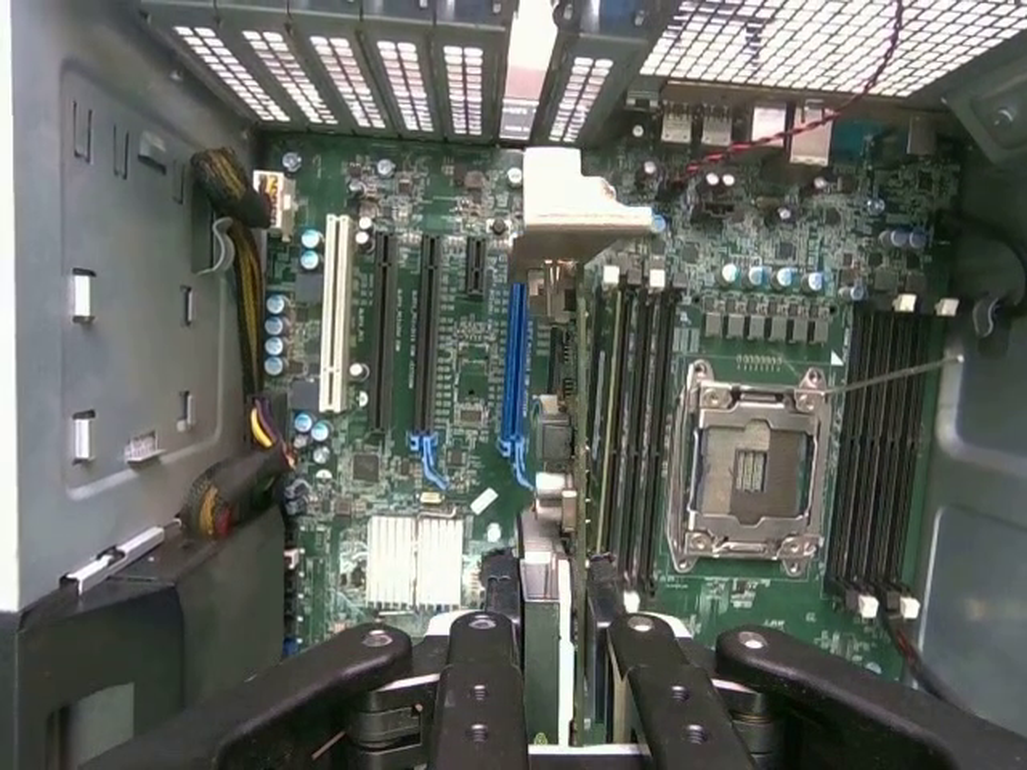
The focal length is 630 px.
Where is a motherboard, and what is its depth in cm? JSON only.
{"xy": [740, 482], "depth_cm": 30.1}
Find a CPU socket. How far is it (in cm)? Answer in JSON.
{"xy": [750, 441], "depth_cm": 29.9}
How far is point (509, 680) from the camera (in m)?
0.09
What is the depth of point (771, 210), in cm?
29.2
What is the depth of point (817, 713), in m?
0.09
